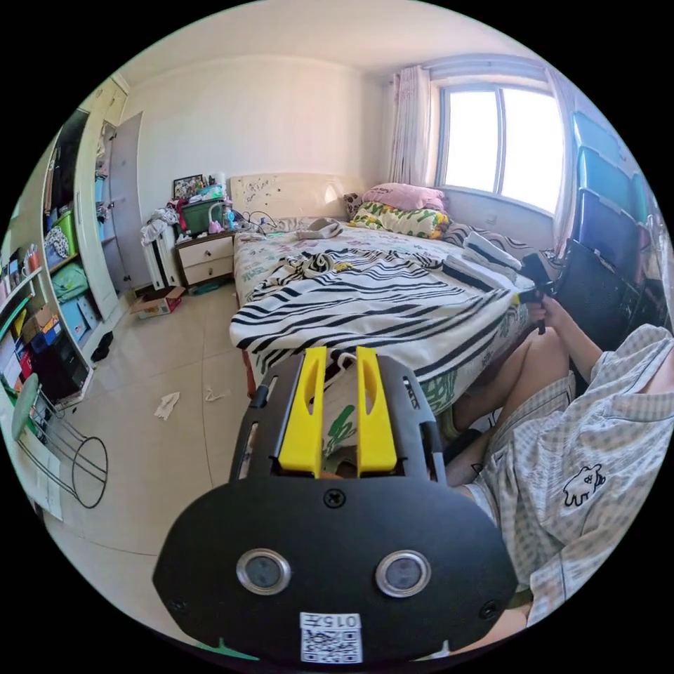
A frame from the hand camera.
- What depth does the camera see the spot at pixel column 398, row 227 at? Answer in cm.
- About 159.4 centimetres from the camera.
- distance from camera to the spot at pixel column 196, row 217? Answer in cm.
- Maybe 133.9 centimetres.
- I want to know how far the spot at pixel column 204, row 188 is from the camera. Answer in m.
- Around 1.297 metres.
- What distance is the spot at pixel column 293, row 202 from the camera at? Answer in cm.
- Looks like 195.0 centimetres.
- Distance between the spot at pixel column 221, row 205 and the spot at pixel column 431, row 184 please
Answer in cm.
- It's about 233.6 centimetres.
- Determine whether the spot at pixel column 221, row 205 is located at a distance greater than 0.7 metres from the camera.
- Yep.
